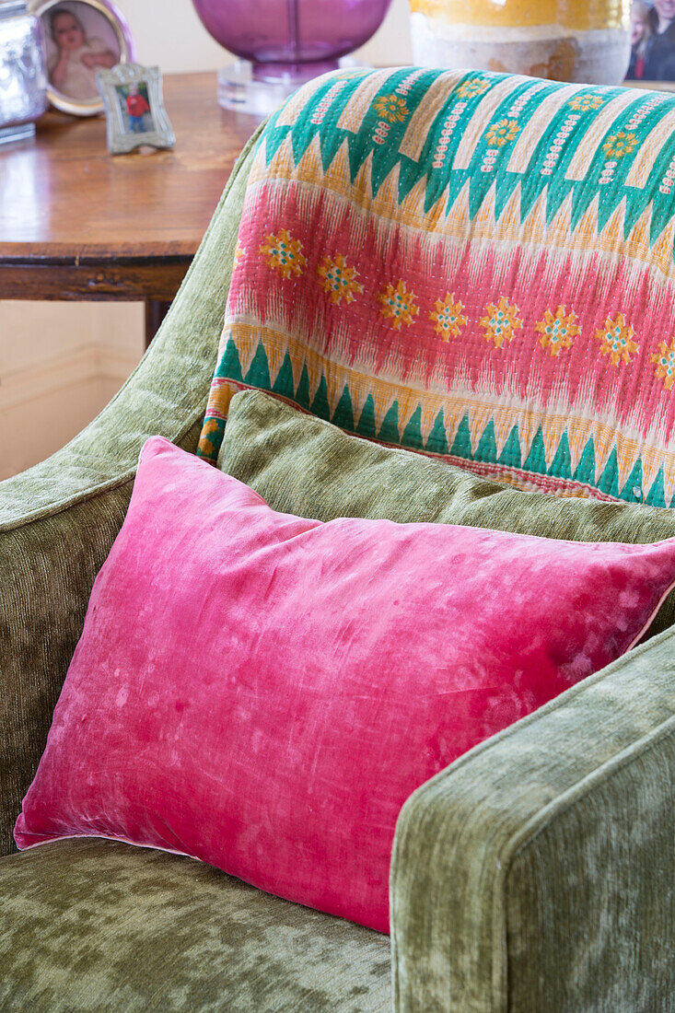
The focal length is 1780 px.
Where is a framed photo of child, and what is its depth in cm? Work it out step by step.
Position in the image: (133, 109)
Endpoints: (121, 64), (145, 144)
Size in pixels = sqrt((145 - 121)^2 + (144 - 64)^2) = 84 px
Real size ≈ 10.0 cm
Distance = focal length * real size / size in pixels = 1780 * 10.0 / 84 = 211.9 cm
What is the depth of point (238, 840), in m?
1.365
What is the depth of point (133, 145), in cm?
212.4
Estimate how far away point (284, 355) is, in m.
1.645
